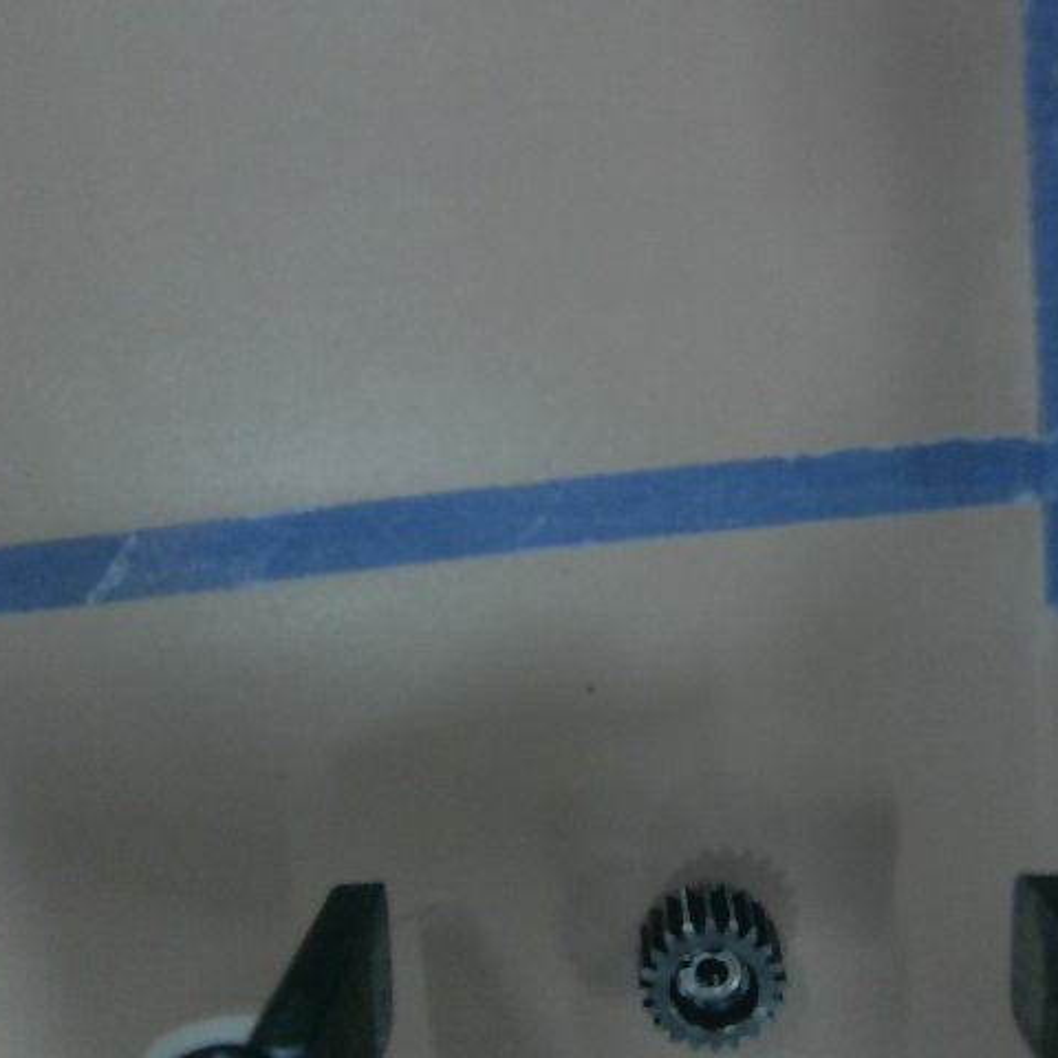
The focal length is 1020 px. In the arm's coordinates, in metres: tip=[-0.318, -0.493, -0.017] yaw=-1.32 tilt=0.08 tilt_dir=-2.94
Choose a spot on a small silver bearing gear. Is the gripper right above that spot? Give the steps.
Small silver bearing gear: pixel (708, 948)
Going straight down, the gripper lands at: (693, 898)
Error right in the image ≈ 0.001 m
Error up in the image ≈ 0.000 m
Image right, in the arm's axes = (cos(yaw), sin(yaw)) = (cos(-1.32), sin(-1.32)) = (0.248, -0.969)
Image up, in the arm's axes = (-sin(yaw), cos(yaw)) = (0.969, 0.248)
Move = error right × image right + error up × image up = 0.001 × (0.248, -0.969) + 0.000 × (0.969, 0.248) = (0.000, -0.001) m
Goal = tip + move = (-0.318, -0.493) + (0.000, -0.001) = (-0.318, -0.494) m
Length of the move = √(0.000² + (-0.001)²) = 0.001 m
Lined up (within 0.02 m)? 0.001 < 0.02, so yes
